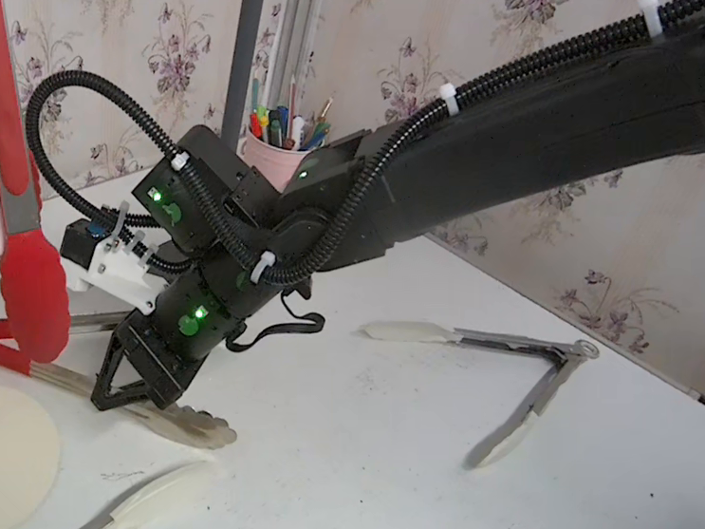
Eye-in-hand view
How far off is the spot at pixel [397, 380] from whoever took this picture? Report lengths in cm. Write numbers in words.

Sixty-seven centimetres

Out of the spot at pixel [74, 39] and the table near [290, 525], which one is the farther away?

The spot at pixel [74, 39]

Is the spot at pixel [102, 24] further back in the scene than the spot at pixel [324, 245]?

Yep

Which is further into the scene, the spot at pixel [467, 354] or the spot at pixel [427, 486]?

The spot at pixel [467, 354]

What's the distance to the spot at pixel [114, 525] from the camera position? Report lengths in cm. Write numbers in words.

Forty-five centimetres

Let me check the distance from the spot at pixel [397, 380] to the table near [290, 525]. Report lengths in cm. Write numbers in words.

Twenty centimetres

